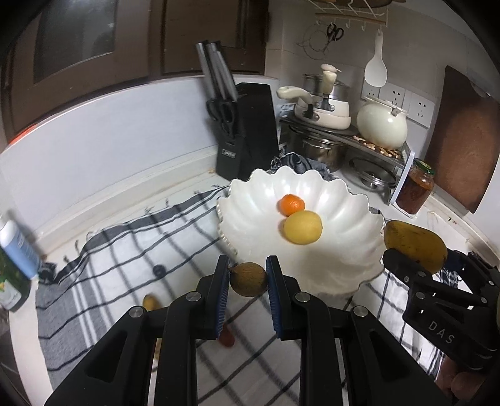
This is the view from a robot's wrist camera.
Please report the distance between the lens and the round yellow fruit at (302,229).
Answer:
Seen from the camera, the round yellow fruit at (302,229) lies at a depth of 28.8 centimetres.
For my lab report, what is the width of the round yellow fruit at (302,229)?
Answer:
The span of the round yellow fruit at (302,229) from edge to edge is 6.4 centimetres.
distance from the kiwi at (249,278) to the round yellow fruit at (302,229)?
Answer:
The actual distance between the kiwi at (249,278) and the round yellow fruit at (302,229) is close to 20.0 centimetres.
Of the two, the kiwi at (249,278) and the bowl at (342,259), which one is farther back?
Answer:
Checking the kiwi at (249,278) against the bowl at (342,259), the farther from the camera turns out to be the bowl.
